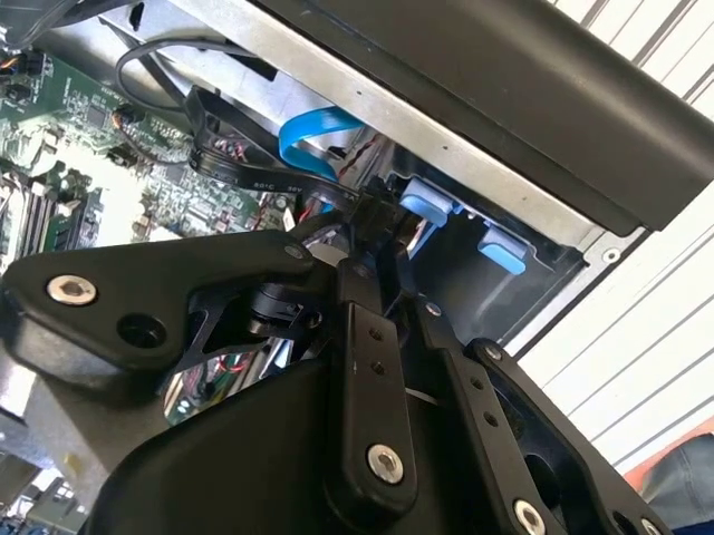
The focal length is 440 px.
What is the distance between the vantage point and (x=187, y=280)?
0.085 metres

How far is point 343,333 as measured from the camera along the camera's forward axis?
0.093 metres

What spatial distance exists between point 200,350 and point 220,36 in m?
0.141

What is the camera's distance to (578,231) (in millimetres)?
131

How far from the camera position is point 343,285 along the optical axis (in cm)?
11.1

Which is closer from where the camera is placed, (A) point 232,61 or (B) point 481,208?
(B) point 481,208

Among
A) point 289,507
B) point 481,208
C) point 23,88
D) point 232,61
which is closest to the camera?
point 289,507

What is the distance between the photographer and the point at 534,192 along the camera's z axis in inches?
4.99

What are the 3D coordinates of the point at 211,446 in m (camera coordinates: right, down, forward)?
(-0.021, 0.026, 0.064)

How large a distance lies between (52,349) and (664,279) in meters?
0.368

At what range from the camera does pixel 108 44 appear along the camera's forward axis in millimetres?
273

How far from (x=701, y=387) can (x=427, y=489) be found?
0.397 metres

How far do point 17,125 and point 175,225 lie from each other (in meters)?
0.121

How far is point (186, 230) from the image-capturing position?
316mm

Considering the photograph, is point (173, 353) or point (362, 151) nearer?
point (173, 353)

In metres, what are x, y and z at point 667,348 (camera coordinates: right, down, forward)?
(0.245, 0.065, 0.344)

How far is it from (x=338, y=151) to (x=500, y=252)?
0.089 meters

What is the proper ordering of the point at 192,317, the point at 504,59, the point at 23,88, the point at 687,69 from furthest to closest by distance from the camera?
the point at 23,88
the point at 687,69
the point at 504,59
the point at 192,317

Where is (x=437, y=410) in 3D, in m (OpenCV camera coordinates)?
(0.017, 0.031, 0.093)

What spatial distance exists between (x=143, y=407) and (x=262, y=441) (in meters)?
0.020

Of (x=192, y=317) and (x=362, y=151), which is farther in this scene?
(x=362, y=151)

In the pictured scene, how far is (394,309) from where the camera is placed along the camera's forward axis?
0.445 feet

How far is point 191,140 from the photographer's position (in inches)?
11.18
